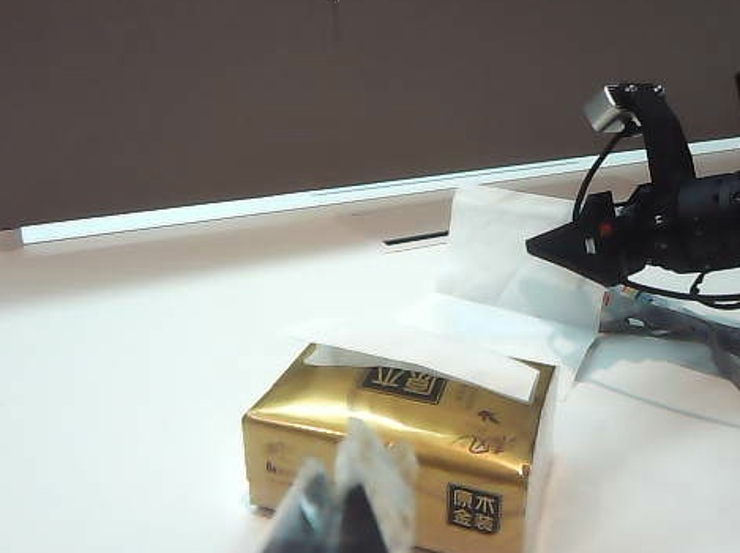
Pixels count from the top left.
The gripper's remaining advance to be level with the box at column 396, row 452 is 6.3 inches.
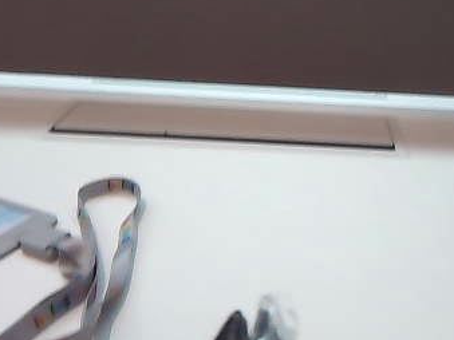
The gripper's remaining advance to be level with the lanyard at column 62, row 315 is 7.2 inches.
